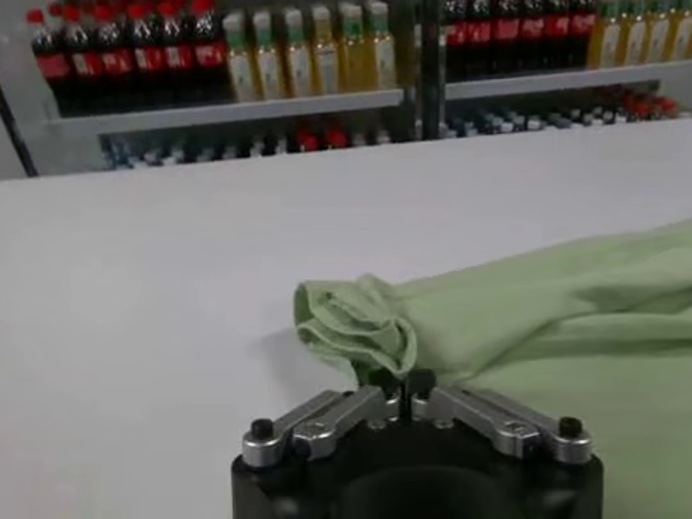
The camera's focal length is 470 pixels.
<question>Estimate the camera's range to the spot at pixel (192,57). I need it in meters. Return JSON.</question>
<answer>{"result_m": 1.098}</answer>
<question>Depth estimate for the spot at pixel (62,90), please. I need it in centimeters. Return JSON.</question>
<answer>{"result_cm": 111.1}</answer>
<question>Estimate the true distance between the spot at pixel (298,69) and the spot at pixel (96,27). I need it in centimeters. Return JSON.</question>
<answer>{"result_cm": 44.0}</answer>
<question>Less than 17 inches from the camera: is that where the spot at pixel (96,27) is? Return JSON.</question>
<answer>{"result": false}</answer>
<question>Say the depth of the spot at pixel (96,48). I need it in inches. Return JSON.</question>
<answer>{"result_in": 41.9}</answer>
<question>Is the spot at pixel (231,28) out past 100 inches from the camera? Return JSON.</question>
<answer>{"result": false}</answer>
